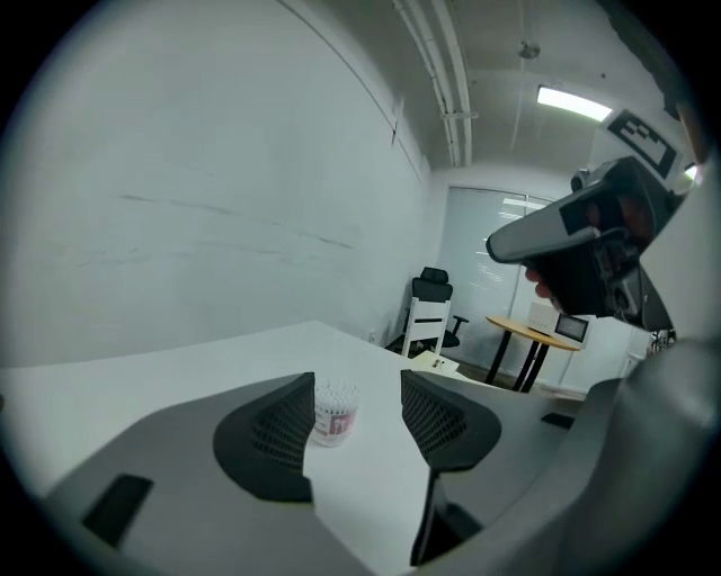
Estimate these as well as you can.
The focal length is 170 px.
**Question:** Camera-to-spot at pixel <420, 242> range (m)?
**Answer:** 2.14m

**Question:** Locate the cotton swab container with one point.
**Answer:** <335, 412>

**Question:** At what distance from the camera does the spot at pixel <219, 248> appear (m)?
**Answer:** 0.42m

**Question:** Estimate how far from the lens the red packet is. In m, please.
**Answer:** Not in this picture

